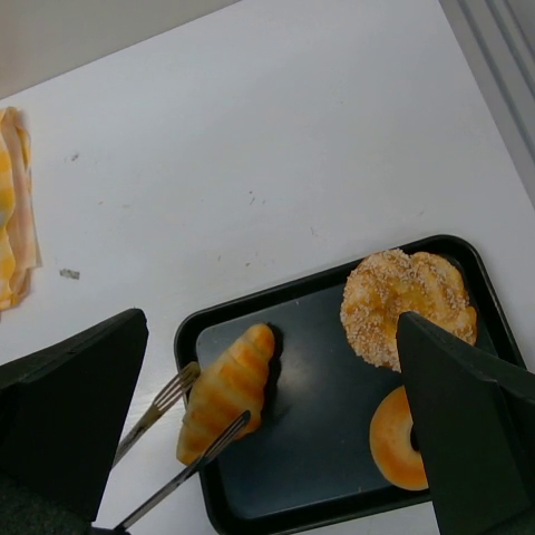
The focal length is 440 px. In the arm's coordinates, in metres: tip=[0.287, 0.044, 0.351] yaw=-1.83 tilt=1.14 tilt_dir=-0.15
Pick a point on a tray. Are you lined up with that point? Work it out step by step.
Tray: pixel (300, 474)
Where the gripper would land if lowered vertically: (358, 359)
Offset right in the picture ≈ -0.064 m
Offset up in the picture ≈ -0.116 m
Picture right, in the arm's axes = (cos(yaw), sin(yaw)) = (cos(-1.83), sin(-1.83)) = (-0.256, -0.967)
Picture up, in the arm's axes = (-sin(yaw), cos(yaw)) = (0.967, -0.256)
Move = offset right · picture right + offset up · picture up = -0.064 · (-0.256, -0.967) + (-0.116) · (0.967, -0.256) = (-0.096, 0.092) m
Target = tip + move = (0.287, 0.044) + (-0.096, 0.092) = (0.191, 0.136) m
Length of the move = √((-0.096)² + 0.092²) = 0.133 m
Lined up (within 0.02 m)? 0.133 ≥ 0.02, so no
